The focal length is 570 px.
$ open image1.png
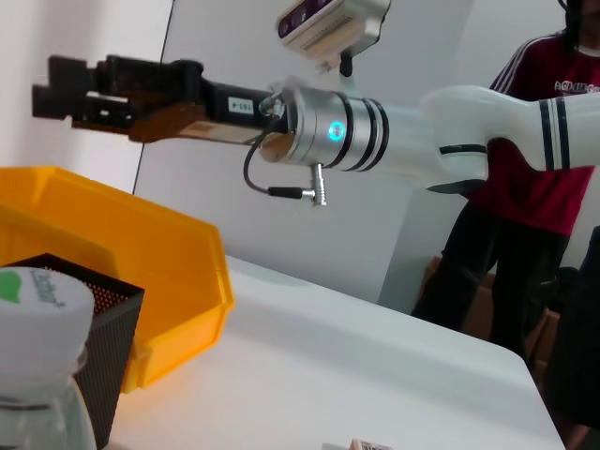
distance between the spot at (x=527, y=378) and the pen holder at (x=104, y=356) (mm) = 542
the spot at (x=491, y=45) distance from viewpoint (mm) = 2381
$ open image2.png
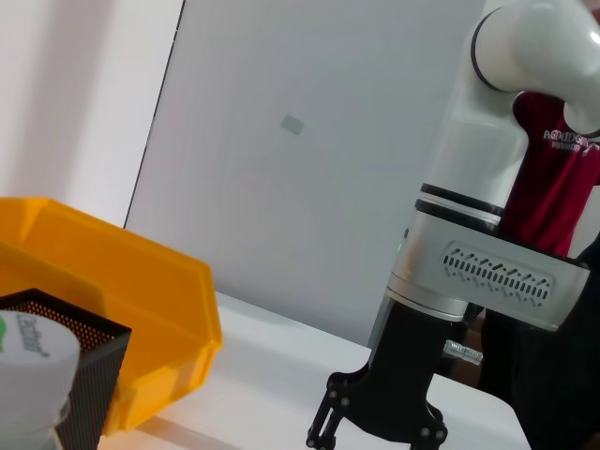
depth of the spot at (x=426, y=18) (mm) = 763
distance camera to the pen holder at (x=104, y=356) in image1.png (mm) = 324
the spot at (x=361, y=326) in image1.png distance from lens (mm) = 697
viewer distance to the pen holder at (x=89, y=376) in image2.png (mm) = 306
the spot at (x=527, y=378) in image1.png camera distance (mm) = 689
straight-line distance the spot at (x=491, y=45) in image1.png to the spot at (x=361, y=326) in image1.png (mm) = 2036
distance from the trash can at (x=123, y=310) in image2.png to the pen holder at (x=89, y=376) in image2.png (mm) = 202
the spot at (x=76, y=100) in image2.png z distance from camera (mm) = 650
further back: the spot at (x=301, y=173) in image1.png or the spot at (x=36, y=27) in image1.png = spot at (x=301, y=173) in image1.png
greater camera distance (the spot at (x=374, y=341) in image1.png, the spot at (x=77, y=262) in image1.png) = spot at (x=374, y=341) in image1.png
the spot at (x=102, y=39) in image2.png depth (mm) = 661
